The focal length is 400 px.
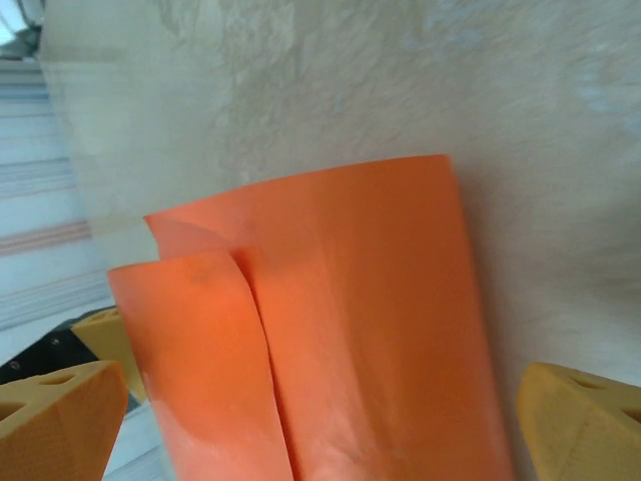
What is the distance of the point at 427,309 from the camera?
88 millimetres

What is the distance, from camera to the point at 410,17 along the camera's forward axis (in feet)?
0.401

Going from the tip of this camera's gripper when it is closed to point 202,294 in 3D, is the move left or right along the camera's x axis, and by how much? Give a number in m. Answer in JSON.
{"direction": "left", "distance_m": 0.034}

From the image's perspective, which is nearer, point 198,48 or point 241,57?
point 241,57

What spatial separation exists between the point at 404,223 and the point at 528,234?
50 millimetres

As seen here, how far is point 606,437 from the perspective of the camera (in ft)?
0.219

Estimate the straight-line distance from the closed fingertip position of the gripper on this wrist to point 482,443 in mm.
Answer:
46

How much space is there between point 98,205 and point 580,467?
585 millimetres

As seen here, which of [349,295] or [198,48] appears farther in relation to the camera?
[198,48]

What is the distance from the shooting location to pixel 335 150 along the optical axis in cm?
16.2

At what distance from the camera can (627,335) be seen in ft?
0.326

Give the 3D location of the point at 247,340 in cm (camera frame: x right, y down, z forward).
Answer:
(-1.8, 2.6, 10.1)

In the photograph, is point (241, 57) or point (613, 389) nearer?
point (613, 389)

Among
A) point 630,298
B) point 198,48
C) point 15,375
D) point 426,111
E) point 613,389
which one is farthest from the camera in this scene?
point 198,48

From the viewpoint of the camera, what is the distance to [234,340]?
0.105 meters

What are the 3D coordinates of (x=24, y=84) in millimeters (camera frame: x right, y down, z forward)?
(-447, -233, 595)

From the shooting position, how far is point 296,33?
0.531ft

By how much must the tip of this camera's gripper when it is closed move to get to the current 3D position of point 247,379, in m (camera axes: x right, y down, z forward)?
(-0.019, 0.003, 0.010)

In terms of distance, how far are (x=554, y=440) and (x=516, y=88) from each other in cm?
8.5

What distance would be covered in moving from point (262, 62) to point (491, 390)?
163mm

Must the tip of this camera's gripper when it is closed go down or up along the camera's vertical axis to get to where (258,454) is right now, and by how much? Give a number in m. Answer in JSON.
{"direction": "down", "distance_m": 0.025}

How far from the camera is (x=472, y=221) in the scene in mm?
124

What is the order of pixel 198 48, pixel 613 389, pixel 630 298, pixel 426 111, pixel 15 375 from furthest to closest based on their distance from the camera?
pixel 198 48 > pixel 15 375 > pixel 426 111 > pixel 630 298 > pixel 613 389

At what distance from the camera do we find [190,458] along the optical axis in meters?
0.148

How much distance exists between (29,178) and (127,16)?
0.436 meters

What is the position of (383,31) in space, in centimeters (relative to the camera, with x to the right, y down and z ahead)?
(2.2, -6.9, 13.1)

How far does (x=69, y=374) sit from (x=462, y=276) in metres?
0.093
